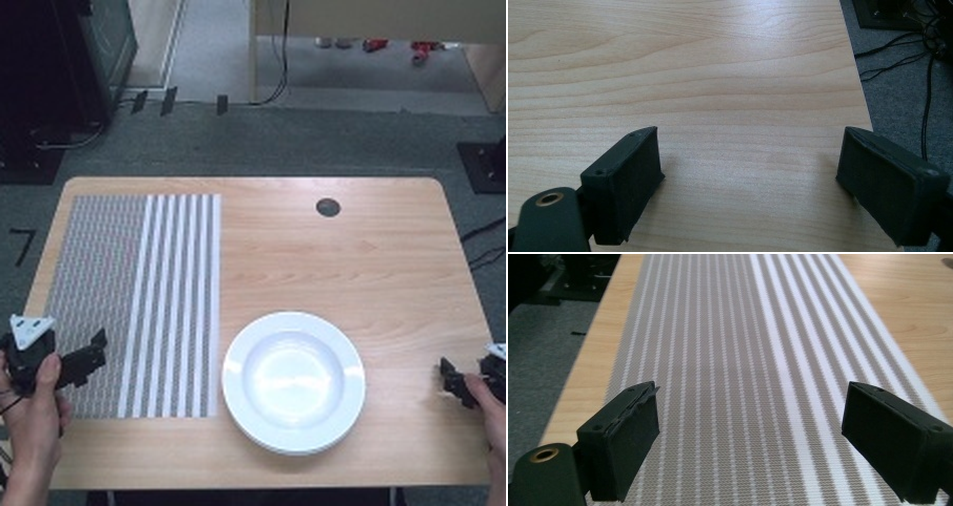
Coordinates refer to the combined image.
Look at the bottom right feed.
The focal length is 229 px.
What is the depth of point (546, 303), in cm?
117.4
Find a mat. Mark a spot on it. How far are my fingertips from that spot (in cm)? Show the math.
Where the fingertips would meet: at (749, 394), depth ≈ 11.4 cm
Mat: at (755, 358), depth ≈ 22.6 cm
Ahead = object depth − fingertip depth = 22.6 − 11.4 = 11.2 cm
Right of the fingertips ≈ 1.5 cm
Down from the fingertips ≈ -2.9 cm
Straight-line distance = √(ahead² + right² + down²) = √(11.2² + 1.5² + (-2.9)²) = 11.7 cm
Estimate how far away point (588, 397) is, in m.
0.186
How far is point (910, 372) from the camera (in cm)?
23.6
